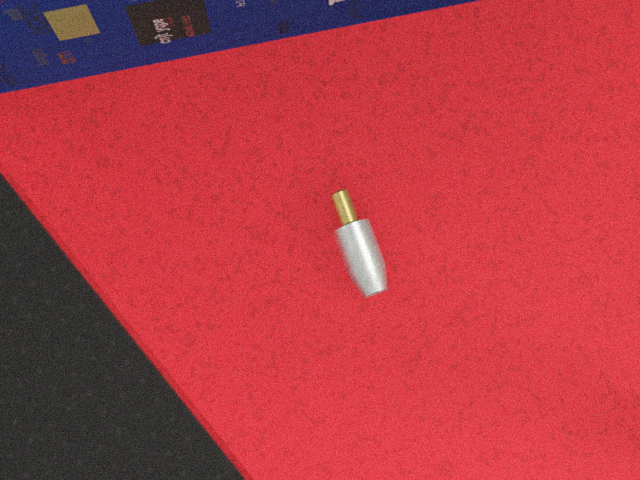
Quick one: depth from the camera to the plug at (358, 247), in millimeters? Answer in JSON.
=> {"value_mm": 422}
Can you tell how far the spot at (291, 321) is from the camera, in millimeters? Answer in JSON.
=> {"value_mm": 430}
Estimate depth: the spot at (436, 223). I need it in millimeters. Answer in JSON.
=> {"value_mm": 435}
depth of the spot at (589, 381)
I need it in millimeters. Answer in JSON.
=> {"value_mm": 427}
